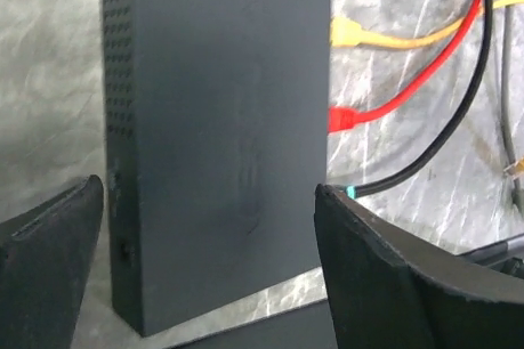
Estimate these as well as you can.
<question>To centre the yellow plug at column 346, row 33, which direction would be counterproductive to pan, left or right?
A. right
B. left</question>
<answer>B</answer>
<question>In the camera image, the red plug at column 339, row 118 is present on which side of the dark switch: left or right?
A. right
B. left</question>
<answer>A</answer>
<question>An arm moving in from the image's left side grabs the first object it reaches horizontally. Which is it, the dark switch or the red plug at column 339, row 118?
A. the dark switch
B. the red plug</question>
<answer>A</answer>
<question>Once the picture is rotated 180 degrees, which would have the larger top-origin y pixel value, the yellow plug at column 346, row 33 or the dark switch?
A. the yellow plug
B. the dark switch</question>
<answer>A</answer>
